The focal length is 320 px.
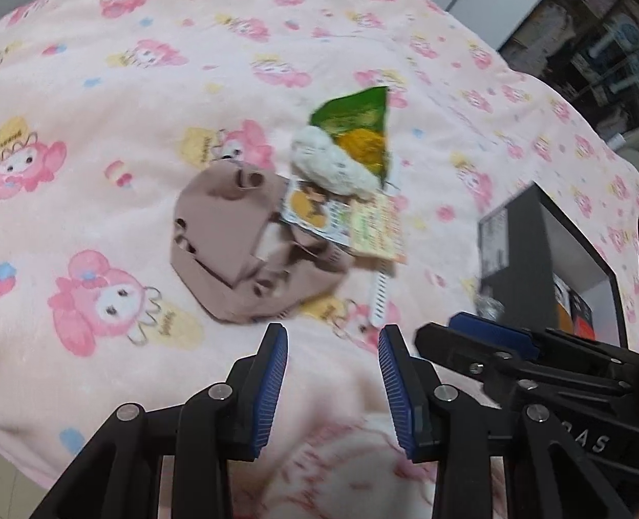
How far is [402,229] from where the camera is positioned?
0.338m

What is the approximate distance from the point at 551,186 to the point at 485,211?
423 millimetres

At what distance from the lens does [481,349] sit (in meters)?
0.119

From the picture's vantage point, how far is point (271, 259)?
0.241 metres

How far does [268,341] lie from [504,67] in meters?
1.047

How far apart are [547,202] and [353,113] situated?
0.960ft

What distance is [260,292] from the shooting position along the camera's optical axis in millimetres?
233

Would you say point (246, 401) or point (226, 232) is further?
point (226, 232)

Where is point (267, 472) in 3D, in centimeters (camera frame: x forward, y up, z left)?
(15.1, -12.4, 3.1)

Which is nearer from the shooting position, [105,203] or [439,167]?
[105,203]

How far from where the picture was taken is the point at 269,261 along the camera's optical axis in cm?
24.0

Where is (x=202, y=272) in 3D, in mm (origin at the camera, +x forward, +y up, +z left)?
(225, -10, 87)

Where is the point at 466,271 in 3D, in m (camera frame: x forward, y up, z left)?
(0.350, -0.014, -0.176)

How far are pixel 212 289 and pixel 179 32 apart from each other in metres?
0.368

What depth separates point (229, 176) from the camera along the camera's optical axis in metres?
0.243

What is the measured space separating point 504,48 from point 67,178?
7.077 ft

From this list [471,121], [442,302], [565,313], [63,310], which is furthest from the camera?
[471,121]

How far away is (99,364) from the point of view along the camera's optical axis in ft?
0.441

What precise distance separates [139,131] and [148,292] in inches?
5.90

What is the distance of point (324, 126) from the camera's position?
36.2cm

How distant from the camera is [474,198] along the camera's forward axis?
424mm

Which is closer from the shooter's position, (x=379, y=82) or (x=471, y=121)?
(x=379, y=82)

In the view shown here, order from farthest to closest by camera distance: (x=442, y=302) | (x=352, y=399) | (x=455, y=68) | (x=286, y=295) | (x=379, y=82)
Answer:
(x=455, y=68) → (x=379, y=82) → (x=442, y=302) → (x=286, y=295) → (x=352, y=399)
